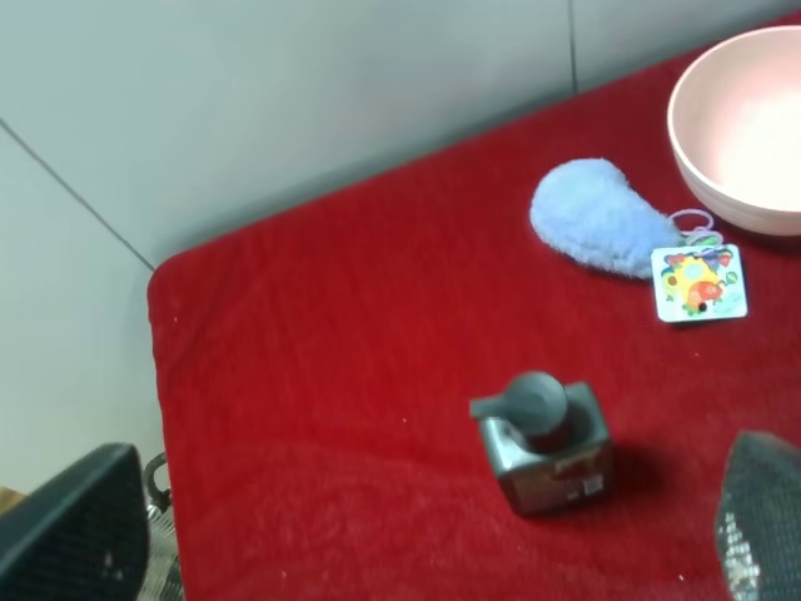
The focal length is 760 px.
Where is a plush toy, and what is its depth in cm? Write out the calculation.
Pixel: (588, 213)
Edge pixels: (548, 173), (651, 274)
Span in pixels = sqrt((651 - 548)^2 + (274 - 173)^2) = 144 px
True span: about 9.6 cm
Depth = focal length * true span / span in pixels = 760 * 9.6 / 144 = 50.7 cm
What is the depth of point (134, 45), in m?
0.484
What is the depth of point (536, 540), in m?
0.457
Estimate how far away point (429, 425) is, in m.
0.507
